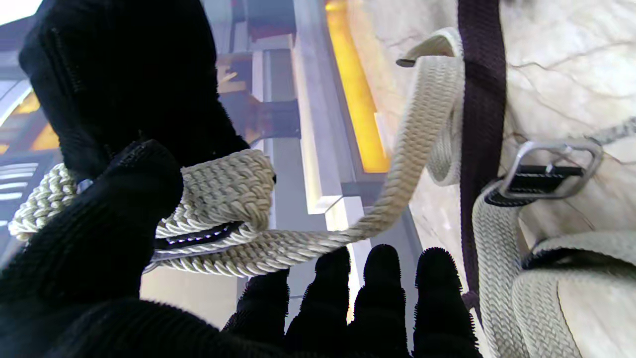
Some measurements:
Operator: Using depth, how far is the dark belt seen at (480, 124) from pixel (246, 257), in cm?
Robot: 20.7 cm
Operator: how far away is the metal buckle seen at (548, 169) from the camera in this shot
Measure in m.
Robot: 0.158 m
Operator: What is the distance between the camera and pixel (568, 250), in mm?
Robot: 149 mm
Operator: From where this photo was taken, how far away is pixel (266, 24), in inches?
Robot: 31.0 in
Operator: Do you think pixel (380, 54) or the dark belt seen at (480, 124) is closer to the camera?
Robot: The dark belt seen at (480, 124)
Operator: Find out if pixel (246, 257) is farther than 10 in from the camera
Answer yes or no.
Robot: No
